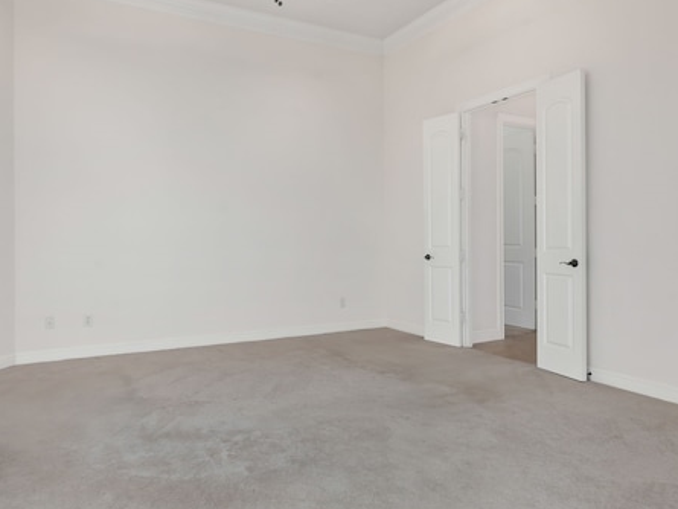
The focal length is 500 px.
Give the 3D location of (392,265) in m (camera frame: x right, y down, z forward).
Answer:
(0.64, 0.13, 6.14)

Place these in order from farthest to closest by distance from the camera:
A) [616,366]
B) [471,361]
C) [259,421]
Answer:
[471,361]
[616,366]
[259,421]

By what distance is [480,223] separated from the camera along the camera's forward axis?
5.47 meters

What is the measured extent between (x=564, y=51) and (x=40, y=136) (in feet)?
15.0

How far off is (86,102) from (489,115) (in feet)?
13.7

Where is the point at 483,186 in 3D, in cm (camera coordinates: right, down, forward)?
(155, -74, 548)

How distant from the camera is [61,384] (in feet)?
12.0

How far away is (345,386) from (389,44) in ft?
14.2

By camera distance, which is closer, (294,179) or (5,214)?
(5,214)

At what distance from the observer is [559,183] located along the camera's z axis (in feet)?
13.6

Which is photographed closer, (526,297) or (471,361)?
(471,361)

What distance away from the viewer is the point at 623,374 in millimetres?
3817

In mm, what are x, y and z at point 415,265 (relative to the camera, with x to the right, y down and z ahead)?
(867, 128, 5844)

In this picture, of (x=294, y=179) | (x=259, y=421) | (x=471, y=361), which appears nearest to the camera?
(x=259, y=421)

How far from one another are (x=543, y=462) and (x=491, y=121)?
395 cm

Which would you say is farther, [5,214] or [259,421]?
[5,214]

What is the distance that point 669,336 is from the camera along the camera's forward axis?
11.7 feet

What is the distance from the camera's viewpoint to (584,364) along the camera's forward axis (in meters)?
3.99

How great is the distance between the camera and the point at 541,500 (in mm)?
2180

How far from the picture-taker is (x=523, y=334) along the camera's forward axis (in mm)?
5958

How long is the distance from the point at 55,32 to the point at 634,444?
5382 millimetres

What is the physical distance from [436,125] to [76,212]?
375 centimetres

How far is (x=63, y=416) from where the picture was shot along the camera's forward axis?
302cm
